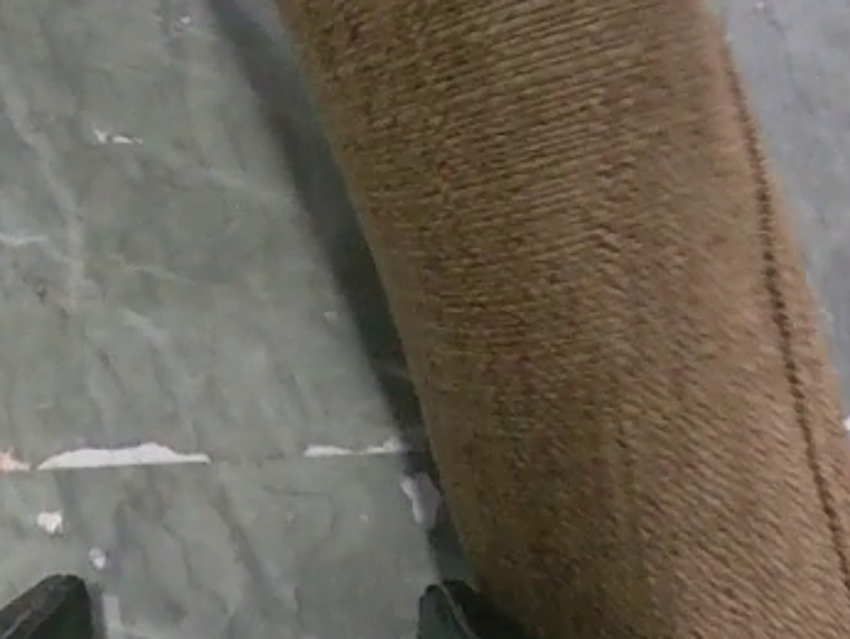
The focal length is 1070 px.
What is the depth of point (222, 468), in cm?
16.4
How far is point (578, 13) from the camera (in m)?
0.125
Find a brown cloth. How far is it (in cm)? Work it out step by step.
Pixel: (495, 13)
Edge pixels: (417, 380), (795, 247)
Size in the image = √((795 − 417)² + (380 − 247)²) = 401 px
True size ≈ 5.1 cm
Depth = focal length × true size / size in the image = 1070 × 5.1 / 401 = 13.6 cm
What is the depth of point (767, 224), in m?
0.133
